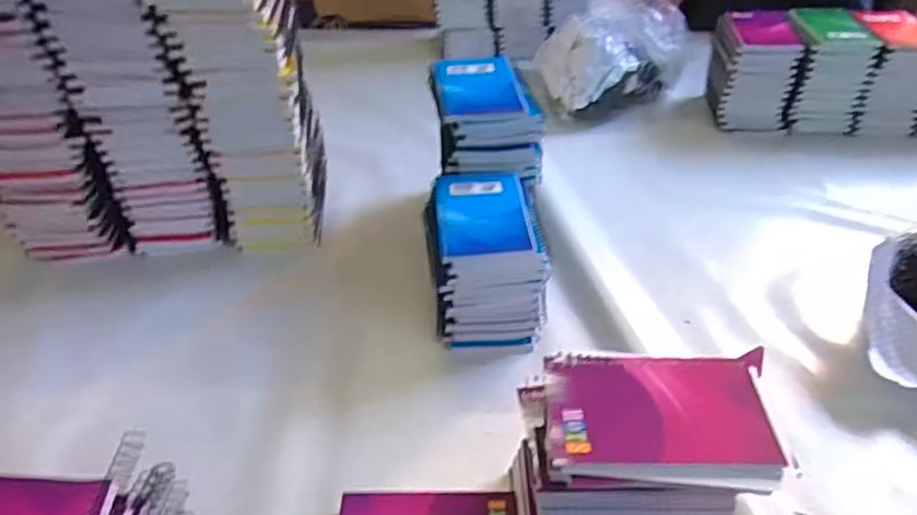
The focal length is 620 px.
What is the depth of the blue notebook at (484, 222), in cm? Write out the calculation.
Endpoints: (435, 219), (531, 219)
Real size ≈ 8.9 cm
Apparent size = 531 − 435 = 96 px
Depth = focal length × real size / apparent size = 620 × 8.9 / 96 = 57.5 cm
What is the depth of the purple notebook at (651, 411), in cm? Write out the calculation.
Endpoints: (545, 443), (777, 435)
Real size ≈ 13.9 cm
Apparent size = √((777 − 545)² + (443 − 435)²) = 232 px
Depth = focal length × real size / apparent size = 620 × 13.9 / 232 = 37.1 cm
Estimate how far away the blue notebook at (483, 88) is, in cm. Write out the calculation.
Endpoints: (432, 89), (523, 85)
Real size ≈ 9.4 cm
Apparent size = √((523 − 432)² + (89 − 85)²) = 91 px
Depth = focal length × real size / apparent size = 620 × 9.4 / 91 = 64.0 cm
